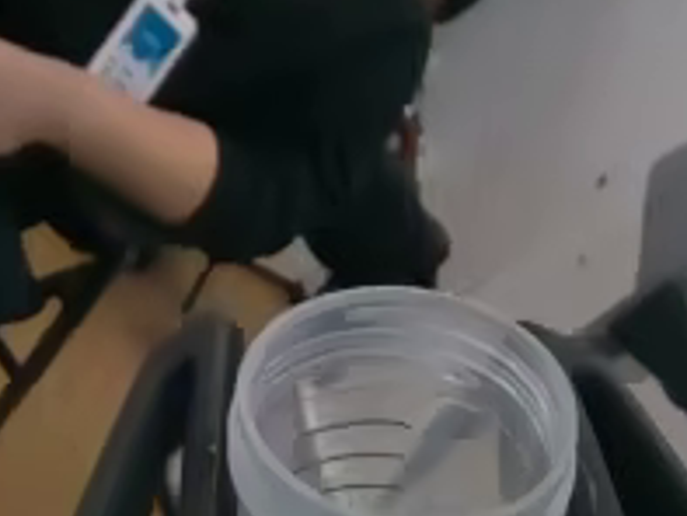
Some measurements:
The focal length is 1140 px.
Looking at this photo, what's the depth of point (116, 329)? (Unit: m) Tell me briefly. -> Approximately 2.45 meters.
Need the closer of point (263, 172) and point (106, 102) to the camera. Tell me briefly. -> Point (106, 102) is closest.
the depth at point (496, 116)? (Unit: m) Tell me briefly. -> Close to 3.51 meters.
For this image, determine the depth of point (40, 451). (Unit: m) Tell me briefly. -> Roughly 1.87 meters from the viewpoint.
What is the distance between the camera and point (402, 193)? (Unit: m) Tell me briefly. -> Depth: 2.40 meters.
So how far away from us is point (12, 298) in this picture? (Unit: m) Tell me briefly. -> Around 0.95 meters.
